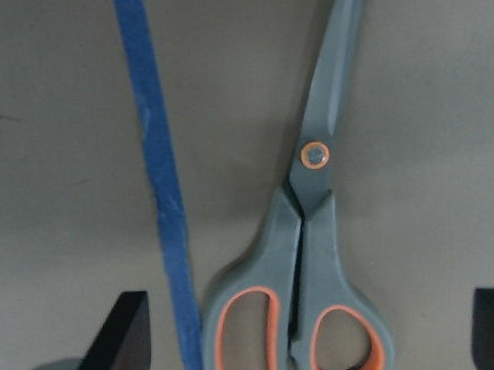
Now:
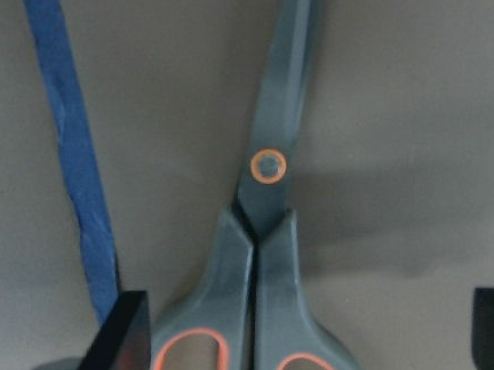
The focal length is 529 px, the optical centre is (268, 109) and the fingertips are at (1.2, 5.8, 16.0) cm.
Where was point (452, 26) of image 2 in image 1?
[459, 42]
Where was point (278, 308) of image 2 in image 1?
[319, 269]
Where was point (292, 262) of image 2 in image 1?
[331, 232]
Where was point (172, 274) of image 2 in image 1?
[232, 243]
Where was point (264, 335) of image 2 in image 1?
[308, 291]
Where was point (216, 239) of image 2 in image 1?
[271, 214]
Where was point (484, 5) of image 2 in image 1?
[484, 25]
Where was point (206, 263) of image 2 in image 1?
[262, 233]
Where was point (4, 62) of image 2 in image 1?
[100, 73]
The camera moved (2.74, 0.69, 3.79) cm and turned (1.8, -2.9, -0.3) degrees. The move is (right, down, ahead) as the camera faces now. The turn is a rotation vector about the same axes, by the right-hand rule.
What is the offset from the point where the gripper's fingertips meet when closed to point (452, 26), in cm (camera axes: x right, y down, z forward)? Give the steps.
Match in image 1: (459, 42)
Lens distortion: small
With the camera's turn undone = (459, 42) rotated by (-1.8, 2.9, 0.3) degrees = (489, 59)
Disparity in x = 489 - 452 = 37 px
Pixels from centre = 489 - 268 = 221 px
Depth = (focal length * move right - pixels from centre * move ahead) / disparity = (529 * 2.74 - 221 * 3.79) / 37 = (1449.46 - 837.59) / 37 = 611.87 / 37 = 16.5 cm
Right of the camera = (x - centre x) * depth / focal length = (452 - 268) * 16.5 / 529 = 5.7 cm
Down from the camera = (y - centre y) * depth / focal length = (26 - 109) * 16.5 / 529 = -2.6 cm
Offset = (right, down, depth) - fingertips = (5.7, -2.6, 16.5) - (1.2, 5.8, 16.0) = (4.5, -8.4, 0.5) cm
Between the fingers? no
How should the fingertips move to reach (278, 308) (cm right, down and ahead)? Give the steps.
Match in image 1: (319, 269)
Lens distortion: small
With the camera's turn undone = (319, 269) rotated by (-1.8, 2.9, 0.3) degrees = (346, 289)
Disparity in x = 346 - 278 = 68 px
Pixels from centre = 346 - 268 = 78 px
Depth = (focal length * move right - pixels from centre * move ahead) / disparity = (529 * 2.74 - 78 * 3.79) / 68 = (1449.46 - 295.62) / 68 = 1153.84 / 68 = 17.0 cm
Right of the camera = (x - centre x) * depth / focal length = (278 - 268) * 17.0 / 529 = 0.3 cm
Down from the camera = (y - centre y) * depth / focal length = (308 - 109) * 17.0 / 529 = 6.4 cm
Offset = (right, down, depth) - fingertips = (0.3, 6.4, 17.0) - (1.2, 5.8, 16.0) = (-0.9, 0.6, 1.0) cm
Between the fingers? maybe
